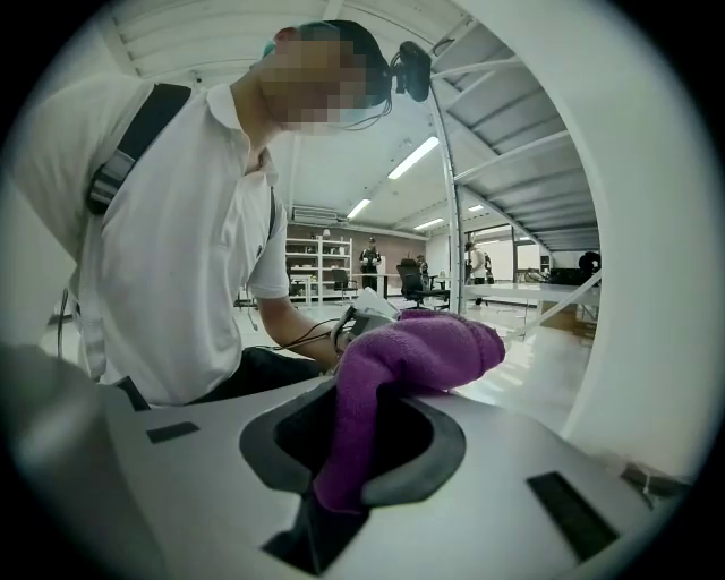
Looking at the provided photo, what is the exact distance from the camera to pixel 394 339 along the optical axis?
0.09 meters

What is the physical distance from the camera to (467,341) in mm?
86

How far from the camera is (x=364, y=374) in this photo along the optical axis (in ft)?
0.28

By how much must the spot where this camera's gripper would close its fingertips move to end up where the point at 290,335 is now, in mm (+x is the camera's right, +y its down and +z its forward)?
(-138, 40, 237)

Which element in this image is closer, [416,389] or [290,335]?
[416,389]

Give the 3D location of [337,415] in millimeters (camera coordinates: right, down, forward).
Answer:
(-12, 69, 83)

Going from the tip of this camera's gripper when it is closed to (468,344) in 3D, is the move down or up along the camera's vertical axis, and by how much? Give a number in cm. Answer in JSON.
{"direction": "up", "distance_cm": 2.3}

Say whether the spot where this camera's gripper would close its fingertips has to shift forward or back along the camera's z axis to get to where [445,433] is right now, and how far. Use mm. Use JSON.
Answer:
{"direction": "back", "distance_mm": 57}

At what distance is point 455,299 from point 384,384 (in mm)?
587

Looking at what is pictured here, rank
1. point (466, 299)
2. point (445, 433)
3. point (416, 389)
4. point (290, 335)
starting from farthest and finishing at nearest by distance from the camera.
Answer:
point (466, 299) > point (290, 335) > point (416, 389) > point (445, 433)

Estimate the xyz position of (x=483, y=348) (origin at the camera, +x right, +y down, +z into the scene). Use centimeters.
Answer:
(7.4, 3.3, 8.5)

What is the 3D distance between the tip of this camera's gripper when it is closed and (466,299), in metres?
0.61

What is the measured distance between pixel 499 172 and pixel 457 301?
1.585ft

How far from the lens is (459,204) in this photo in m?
0.53

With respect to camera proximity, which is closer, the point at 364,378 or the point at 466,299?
the point at 364,378

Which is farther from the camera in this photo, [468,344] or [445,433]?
[468,344]

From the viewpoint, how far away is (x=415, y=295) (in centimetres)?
282.8

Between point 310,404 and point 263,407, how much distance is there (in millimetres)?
22

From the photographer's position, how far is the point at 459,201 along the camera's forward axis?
0.53 m

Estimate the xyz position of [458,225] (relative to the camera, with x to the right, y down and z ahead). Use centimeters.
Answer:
(35.7, -23.7, 54.0)

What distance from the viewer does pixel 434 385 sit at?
83 millimetres

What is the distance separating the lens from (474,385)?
591 millimetres

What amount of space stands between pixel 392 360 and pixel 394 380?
12mm

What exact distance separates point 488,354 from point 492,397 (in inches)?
27.71

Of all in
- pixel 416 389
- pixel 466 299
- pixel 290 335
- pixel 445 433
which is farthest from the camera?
pixel 466 299

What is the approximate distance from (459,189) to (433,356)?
698mm

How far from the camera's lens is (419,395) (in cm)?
7.6
